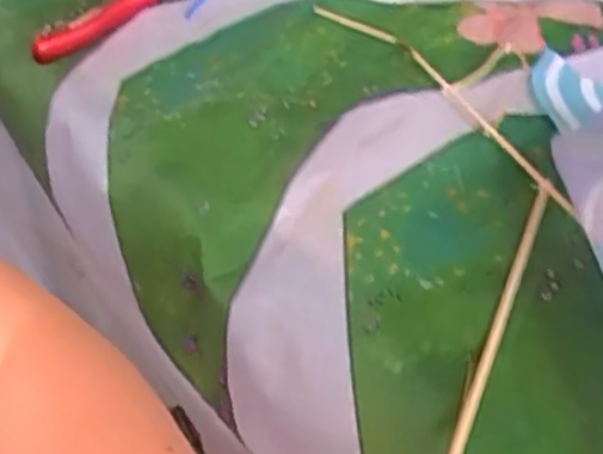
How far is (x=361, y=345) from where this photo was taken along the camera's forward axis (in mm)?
383

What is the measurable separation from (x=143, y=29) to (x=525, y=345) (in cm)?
33.5

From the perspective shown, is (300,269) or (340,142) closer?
(300,269)

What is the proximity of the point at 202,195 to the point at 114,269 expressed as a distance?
0.247 feet

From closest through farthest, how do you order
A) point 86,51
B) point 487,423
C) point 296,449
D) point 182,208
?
point 487,423
point 296,449
point 182,208
point 86,51

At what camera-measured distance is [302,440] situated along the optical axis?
0.391 metres

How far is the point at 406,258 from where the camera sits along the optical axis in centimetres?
41.2

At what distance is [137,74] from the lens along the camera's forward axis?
54.2 centimetres

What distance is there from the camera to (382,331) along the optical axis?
1.268 ft

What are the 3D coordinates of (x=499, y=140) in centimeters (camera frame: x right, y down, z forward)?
(10.8, -4.7, 47.8)

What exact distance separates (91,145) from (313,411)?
0.229 meters

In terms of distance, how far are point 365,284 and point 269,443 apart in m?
0.087

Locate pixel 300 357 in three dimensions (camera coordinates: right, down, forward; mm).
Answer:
(-1, 59, 393)

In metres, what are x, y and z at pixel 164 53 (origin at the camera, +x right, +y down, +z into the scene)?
(-0.089, -0.113, 0.565)

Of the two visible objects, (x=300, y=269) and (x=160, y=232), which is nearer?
(x=300, y=269)

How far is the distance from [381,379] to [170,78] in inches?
10.30

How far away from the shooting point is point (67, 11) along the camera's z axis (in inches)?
23.57

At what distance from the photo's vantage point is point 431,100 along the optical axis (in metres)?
0.504

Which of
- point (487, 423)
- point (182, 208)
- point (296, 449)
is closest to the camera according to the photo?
point (487, 423)

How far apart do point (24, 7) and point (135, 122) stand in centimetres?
17.1

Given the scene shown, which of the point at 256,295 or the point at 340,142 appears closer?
the point at 256,295

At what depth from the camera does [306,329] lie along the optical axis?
39.3 centimetres

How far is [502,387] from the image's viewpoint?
1.202 ft
